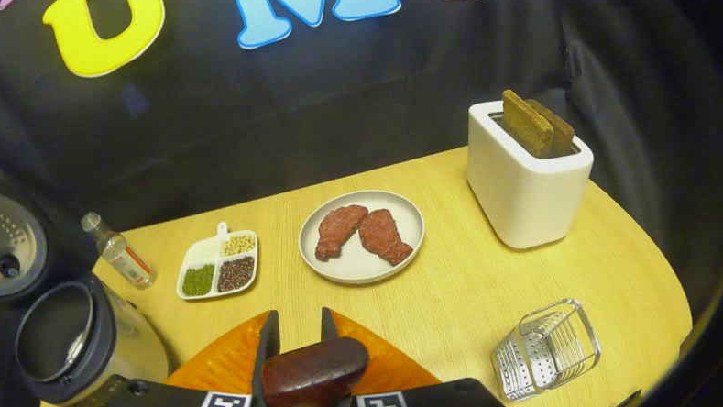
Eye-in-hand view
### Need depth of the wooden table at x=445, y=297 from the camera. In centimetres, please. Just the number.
37.0

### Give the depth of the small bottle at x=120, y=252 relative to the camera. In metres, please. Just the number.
0.394

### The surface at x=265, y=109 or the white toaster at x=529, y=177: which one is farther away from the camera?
surface at x=265, y=109

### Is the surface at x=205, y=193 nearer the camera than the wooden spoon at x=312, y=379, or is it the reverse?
wooden spoon at x=312, y=379

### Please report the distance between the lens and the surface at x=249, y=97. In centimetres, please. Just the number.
53.4

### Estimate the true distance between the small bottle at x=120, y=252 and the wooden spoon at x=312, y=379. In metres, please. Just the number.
0.535

